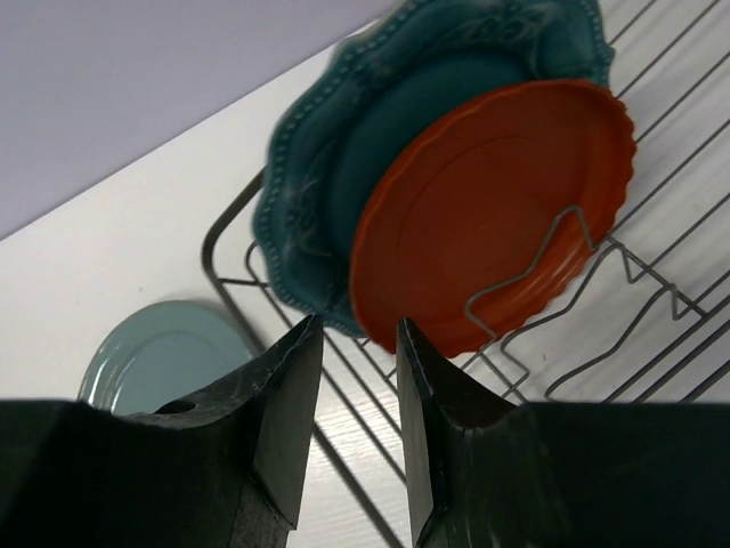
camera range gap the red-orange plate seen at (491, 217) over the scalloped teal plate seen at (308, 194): 4.4 centimeters.
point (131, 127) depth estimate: 44.5 centimeters.
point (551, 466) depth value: 3.2 centimeters.
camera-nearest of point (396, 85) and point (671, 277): Point (396, 85).
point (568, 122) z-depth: 21.5 centimeters.
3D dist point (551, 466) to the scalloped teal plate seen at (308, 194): 17.9 centimeters.
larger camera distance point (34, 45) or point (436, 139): Point (34, 45).
